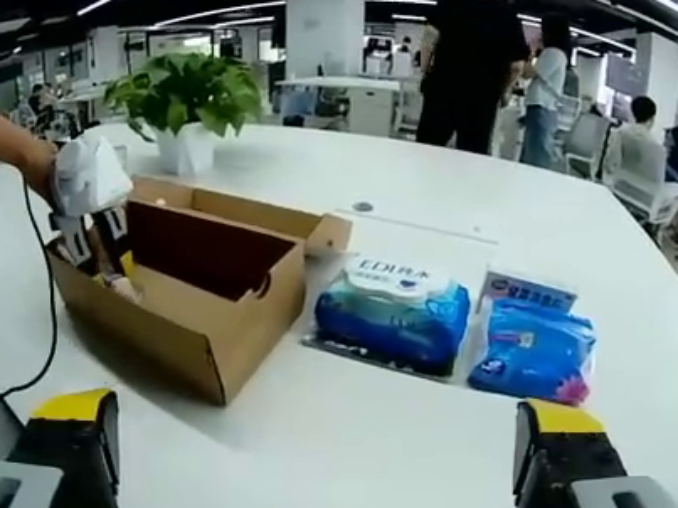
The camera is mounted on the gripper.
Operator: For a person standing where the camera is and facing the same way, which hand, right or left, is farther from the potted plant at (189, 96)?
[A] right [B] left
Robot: [A] right
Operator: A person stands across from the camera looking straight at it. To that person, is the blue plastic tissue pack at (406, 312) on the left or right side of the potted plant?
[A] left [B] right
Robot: [A] left
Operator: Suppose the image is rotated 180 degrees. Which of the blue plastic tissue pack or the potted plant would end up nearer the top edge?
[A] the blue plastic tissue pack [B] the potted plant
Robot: [A] the blue plastic tissue pack
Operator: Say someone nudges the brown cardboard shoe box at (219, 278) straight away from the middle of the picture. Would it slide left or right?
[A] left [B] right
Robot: [A] left
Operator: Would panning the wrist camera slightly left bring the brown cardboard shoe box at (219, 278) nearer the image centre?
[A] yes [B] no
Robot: [A] yes
